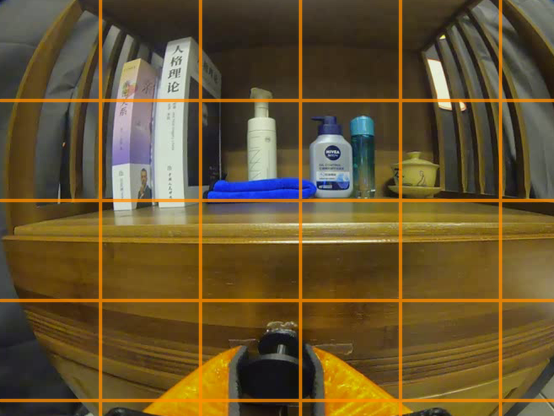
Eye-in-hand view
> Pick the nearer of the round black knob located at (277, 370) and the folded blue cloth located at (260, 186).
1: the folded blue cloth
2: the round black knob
2
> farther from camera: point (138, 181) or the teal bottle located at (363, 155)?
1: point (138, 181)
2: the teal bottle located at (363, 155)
2
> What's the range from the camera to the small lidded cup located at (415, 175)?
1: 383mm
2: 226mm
1
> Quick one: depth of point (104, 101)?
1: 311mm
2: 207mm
1
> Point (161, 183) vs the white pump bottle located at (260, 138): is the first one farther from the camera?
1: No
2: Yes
1
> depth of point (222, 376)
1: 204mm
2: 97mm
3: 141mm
2
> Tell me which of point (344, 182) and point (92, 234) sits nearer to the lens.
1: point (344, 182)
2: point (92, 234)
2
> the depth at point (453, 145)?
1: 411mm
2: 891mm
1
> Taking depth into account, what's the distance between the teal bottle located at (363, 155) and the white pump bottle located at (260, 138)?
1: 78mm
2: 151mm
2
